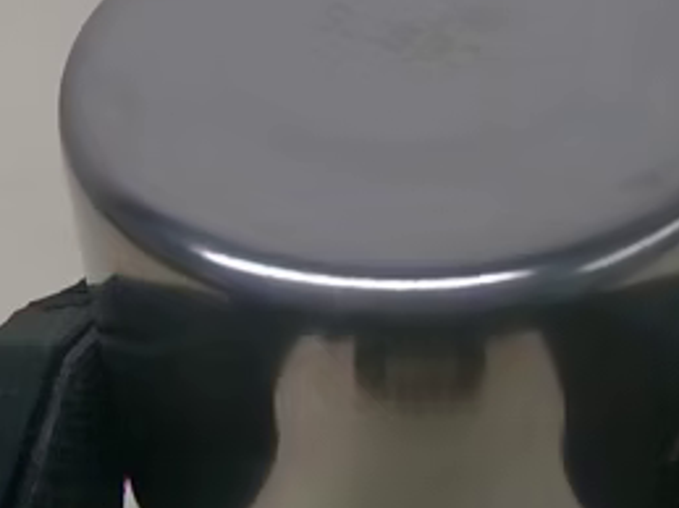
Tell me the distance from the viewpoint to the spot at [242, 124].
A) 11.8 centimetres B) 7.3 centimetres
B) 7.3 centimetres

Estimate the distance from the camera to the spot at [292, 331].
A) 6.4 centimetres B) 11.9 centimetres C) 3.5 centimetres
A) 6.4 centimetres

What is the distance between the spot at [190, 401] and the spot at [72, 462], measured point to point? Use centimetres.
1.0 centimetres

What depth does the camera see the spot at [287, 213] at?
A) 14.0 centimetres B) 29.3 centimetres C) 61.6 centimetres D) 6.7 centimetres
D) 6.7 centimetres

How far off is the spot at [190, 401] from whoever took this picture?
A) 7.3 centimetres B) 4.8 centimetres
A) 7.3 centimetres

